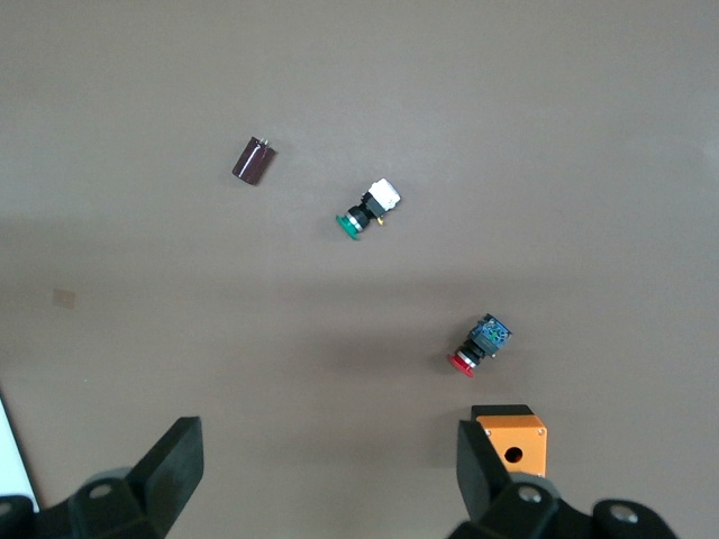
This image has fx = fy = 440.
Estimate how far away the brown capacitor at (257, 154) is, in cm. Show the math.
Real size ≈ 5.5 cm
Edges: (242, 180), (266, 140)
Apparent size = √((266 − 242)² + (180 − 140)²) = 47 px
Distance from the camera = focal length × real size / apparent size = 440 × 5.5 / 47 = 51.5 cm
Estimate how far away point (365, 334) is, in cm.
57.1
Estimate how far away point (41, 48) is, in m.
0.53
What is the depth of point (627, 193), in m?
0.54
